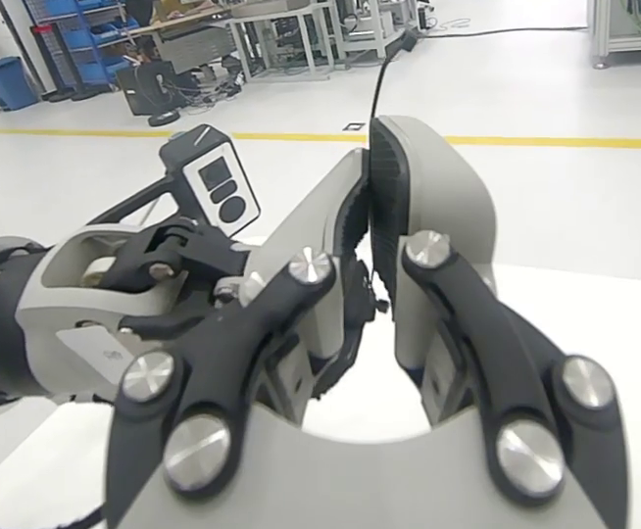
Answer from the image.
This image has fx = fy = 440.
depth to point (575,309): 43.7cm
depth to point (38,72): 441.5cm
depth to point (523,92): 245.8cm
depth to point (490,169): 191.0cm
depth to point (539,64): 274.1cm
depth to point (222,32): 378.6cm
